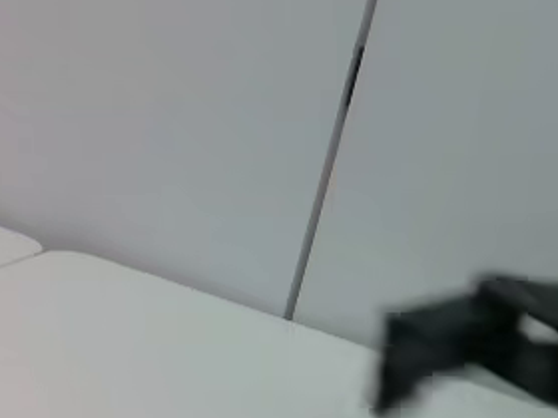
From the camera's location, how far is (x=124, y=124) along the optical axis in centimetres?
88.0

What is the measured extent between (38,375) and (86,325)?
93 mm

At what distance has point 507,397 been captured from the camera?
2.654ft

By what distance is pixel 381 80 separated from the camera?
32.37 inches

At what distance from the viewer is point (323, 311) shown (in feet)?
2.813

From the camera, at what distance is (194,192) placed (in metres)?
0.872

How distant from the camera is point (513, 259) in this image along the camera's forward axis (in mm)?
815

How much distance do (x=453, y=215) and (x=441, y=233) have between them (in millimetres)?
15

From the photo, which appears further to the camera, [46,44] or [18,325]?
[46,44]

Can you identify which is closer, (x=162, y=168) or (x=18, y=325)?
(x=18, y=325)

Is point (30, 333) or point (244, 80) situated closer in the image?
point (30, 333)

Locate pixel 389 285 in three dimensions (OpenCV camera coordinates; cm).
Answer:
(7.7, 5.4, 84.2)

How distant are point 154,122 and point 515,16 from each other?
0.865ft

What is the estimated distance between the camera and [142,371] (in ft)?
2.306

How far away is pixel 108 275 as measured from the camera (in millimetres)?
856

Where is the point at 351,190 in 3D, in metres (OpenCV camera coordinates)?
(0.050, -0.013, 0.839)

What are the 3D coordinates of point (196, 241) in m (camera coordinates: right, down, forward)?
(-0.059, 0.024, 0.878)

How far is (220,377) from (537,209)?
246 millimetres

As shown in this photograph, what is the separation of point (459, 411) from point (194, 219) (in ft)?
0.791

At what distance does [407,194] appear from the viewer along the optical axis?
82.9 cm

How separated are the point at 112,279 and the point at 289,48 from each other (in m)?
0.201
